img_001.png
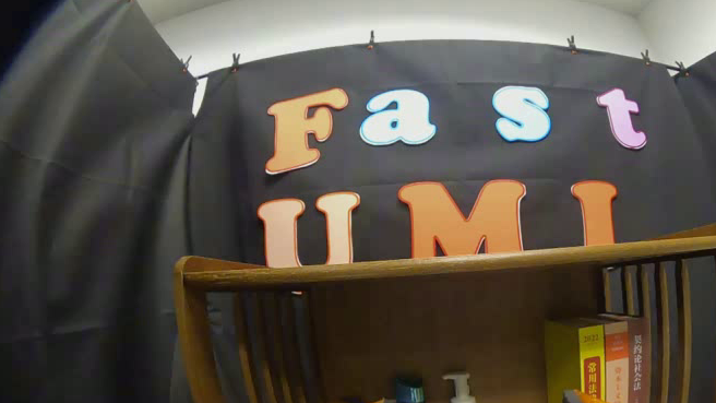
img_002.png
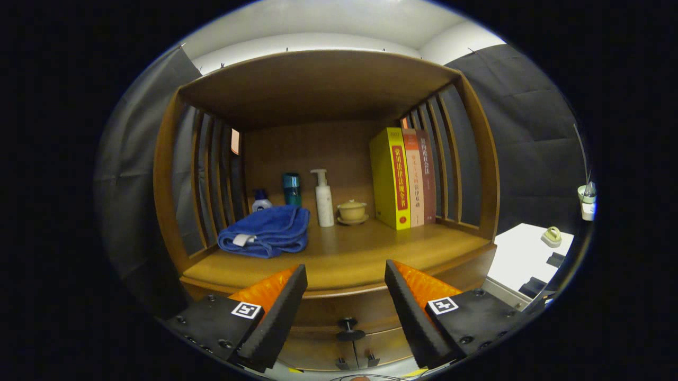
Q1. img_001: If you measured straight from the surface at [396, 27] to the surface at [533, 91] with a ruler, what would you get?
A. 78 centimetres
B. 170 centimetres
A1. A. 78 centimetres

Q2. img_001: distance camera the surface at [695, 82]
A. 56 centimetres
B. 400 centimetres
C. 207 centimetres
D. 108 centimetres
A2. D. 108 centimetres

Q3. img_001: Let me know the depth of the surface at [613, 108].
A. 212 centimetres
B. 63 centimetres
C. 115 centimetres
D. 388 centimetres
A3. C. 115 centimetres

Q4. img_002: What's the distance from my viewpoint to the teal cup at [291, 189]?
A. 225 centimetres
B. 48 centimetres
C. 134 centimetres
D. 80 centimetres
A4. B. 48 centimetres

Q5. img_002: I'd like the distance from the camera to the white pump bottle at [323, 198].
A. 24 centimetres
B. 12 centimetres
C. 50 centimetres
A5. C. 50 centimetres

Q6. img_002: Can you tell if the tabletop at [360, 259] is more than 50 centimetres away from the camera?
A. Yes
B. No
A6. B. No

